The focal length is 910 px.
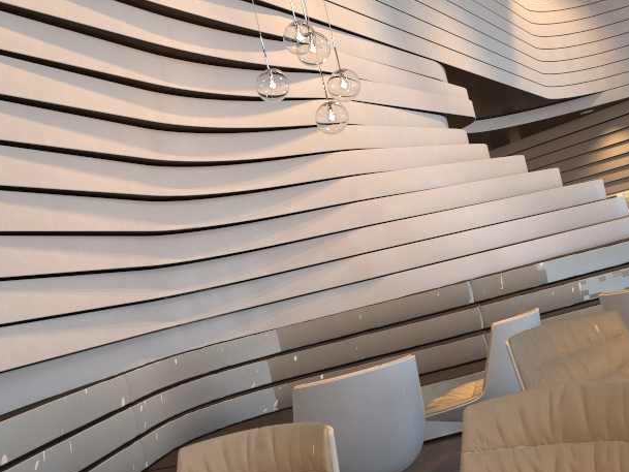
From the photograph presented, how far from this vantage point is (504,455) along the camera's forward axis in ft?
7.05

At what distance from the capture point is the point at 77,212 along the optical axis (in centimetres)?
429

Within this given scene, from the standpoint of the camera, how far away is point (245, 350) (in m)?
5.95

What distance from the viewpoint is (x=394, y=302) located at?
627 cm

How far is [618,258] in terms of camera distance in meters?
6.81

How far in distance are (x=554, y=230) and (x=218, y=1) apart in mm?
3294

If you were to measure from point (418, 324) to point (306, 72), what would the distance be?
1862mm

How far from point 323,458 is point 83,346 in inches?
89.4

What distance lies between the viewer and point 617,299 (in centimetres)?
437

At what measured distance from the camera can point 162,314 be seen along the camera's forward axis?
541cm

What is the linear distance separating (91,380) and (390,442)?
67.7 inches

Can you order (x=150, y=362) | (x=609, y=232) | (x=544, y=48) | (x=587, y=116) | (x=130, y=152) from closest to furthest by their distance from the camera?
(x=130, y=152)
(x=150, y=362)
(x=609, y=232)
(x=544, y=48)
(x=587, y=116)

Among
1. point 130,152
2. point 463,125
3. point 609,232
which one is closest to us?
point 130,152

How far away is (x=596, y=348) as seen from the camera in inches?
142

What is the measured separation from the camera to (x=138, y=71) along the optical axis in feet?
15.5

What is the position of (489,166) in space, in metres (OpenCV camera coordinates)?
(1.41, -0.55, 7.38)

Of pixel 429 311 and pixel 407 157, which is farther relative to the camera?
pixel 407 157

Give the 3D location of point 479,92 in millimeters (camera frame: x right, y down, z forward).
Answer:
(1954, -1689, 10861)

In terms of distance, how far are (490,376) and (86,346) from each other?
1.93 meters

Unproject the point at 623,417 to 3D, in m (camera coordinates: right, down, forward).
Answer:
(0.69, 0.40, 1.99)

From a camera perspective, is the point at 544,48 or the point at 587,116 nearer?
the point at 544,48

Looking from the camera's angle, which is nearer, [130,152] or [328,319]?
[130,152]

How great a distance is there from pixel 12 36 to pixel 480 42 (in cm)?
709
